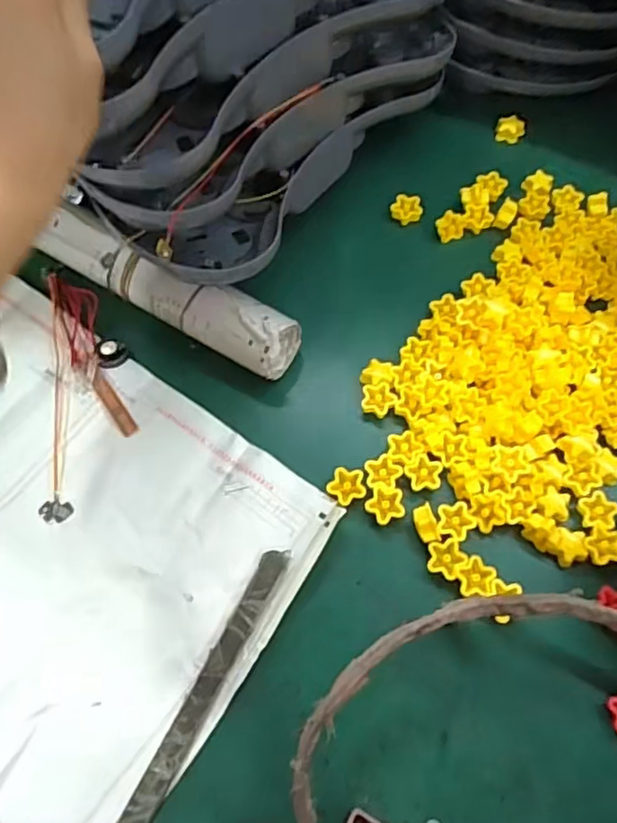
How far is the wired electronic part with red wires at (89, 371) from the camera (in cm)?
46.4
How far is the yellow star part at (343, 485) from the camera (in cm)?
43.3
